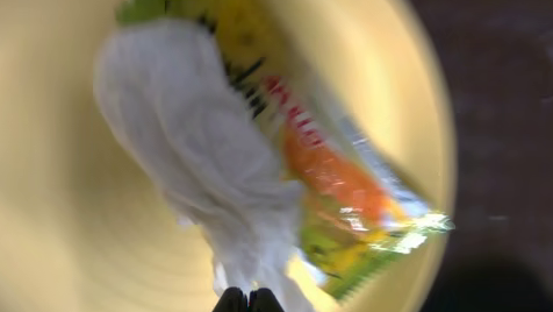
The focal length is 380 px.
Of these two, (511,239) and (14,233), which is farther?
(511,239)

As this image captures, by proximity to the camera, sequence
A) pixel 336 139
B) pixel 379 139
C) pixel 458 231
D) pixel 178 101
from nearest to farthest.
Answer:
1. pixel 178 101
2. pixel 336 139
3. pixel 379 139
4. pixel 458 231

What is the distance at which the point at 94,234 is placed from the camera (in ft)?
0.411

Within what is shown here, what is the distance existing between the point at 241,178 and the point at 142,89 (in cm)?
3.9

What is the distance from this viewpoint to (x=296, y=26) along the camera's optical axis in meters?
0.143

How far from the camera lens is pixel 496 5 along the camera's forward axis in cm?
18.8

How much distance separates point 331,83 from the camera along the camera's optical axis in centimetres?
15.2

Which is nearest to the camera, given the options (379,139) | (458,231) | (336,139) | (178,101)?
(178,101)

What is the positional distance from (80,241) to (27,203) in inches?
0.84

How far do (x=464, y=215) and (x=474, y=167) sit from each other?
0.023 metres

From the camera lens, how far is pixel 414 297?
145 millimetres

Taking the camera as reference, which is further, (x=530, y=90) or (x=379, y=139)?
(x=530, y=90)

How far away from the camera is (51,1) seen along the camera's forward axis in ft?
0.373

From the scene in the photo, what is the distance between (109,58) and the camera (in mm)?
109

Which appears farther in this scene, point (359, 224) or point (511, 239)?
point (511, 239)

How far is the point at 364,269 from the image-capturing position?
5.72 inches

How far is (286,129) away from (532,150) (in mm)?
139

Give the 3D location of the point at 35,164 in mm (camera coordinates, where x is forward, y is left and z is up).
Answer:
(118, 80, -3)

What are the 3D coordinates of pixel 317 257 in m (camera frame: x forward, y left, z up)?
(0.140, -0.015, -0.038)

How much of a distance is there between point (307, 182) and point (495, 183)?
0.107 metres

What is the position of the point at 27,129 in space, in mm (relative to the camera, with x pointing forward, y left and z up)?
(117, 81, 9)

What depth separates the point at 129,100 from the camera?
0.109m

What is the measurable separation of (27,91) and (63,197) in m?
0.036
